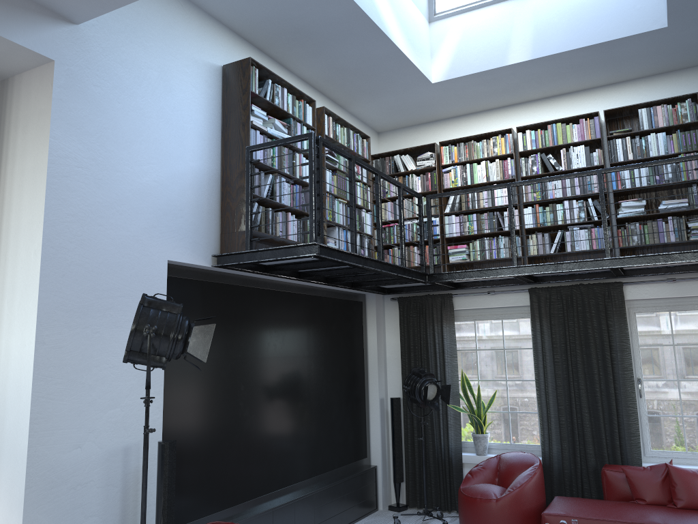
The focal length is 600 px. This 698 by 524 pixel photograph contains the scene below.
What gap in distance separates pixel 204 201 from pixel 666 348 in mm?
4720

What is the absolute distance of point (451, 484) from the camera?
6.64 meters

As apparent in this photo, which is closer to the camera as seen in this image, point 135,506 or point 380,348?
point 135,506

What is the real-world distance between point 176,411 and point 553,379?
12.8 feet

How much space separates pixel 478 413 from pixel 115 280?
4.32m

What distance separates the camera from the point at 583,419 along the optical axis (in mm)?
6055

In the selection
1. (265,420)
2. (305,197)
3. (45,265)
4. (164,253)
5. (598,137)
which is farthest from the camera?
(598,137)

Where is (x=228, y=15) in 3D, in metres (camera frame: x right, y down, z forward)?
(-1.00, -1.85, 5.03)

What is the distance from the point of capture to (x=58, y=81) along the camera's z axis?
3658 mm

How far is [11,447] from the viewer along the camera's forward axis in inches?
130

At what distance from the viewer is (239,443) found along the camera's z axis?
194 inches

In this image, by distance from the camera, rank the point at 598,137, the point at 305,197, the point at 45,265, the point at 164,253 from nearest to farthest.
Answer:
the point at 45,265, the point at 164,253, the point at 305,197, the point at 598,137

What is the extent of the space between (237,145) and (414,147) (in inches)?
115

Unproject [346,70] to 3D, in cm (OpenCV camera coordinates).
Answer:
(-2, -168, 607)

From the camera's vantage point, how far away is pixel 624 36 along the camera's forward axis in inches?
218

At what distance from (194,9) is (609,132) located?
14.4ft

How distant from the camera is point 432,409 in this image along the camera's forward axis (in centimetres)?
637

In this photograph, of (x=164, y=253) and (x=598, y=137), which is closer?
(x=164, y=253)

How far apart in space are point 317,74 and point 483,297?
120 inches

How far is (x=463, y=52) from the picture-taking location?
6.29 meters

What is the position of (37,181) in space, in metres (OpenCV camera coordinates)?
(-1.83, -0.33, 3.55)

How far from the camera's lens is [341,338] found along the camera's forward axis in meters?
6.62
